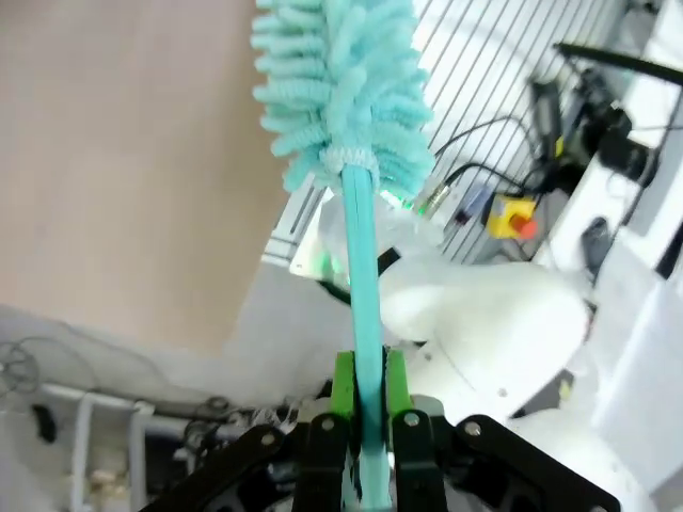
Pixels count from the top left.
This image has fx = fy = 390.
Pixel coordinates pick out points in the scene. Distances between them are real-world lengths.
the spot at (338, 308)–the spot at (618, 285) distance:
124.6 cm
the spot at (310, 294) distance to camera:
159.9 cm
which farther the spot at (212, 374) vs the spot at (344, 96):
The spot at (212, 374)
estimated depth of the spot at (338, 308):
168.4 cm
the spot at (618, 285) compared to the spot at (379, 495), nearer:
The spot at (379, 495)
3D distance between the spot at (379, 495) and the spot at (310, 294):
148.7 cm
